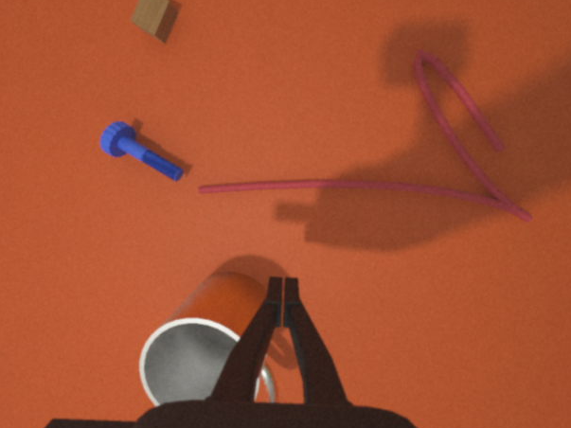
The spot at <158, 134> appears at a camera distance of 235 millimeters.
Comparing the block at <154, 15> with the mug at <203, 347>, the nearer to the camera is the block.
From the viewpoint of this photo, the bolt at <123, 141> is 218 millimeters away.
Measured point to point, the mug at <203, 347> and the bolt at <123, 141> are 188 millimeters apart.
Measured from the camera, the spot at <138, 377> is 276 millimeters away.
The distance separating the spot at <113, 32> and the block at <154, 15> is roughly 48 millimeters.
